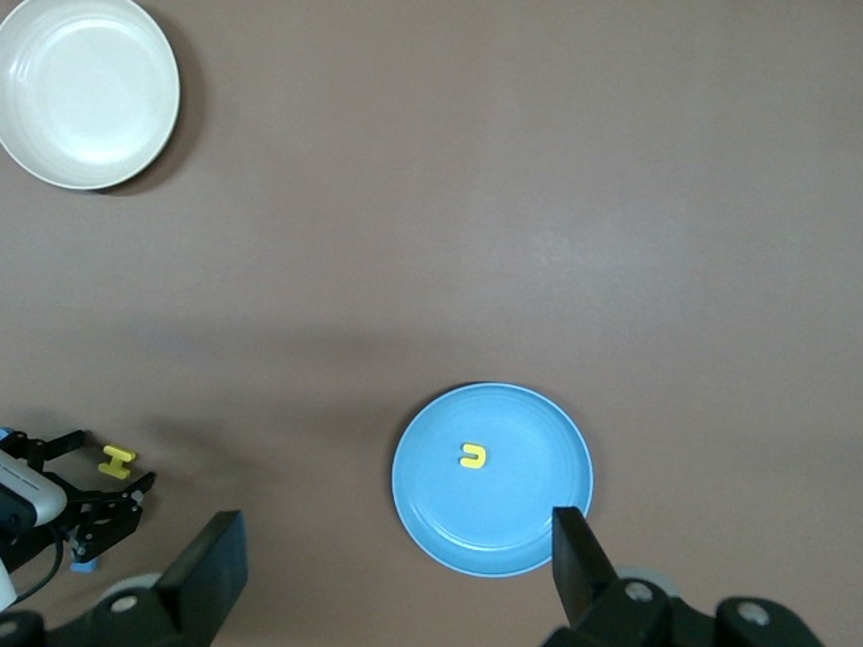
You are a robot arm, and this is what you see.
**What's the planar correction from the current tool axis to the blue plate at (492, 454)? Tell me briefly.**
Move 2.9 inches to the right and 4.5 inches down.

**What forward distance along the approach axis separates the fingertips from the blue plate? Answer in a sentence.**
Counting only the direction the gripper points, the blue plate is ahead of the jaw tips by 14.1 inches.

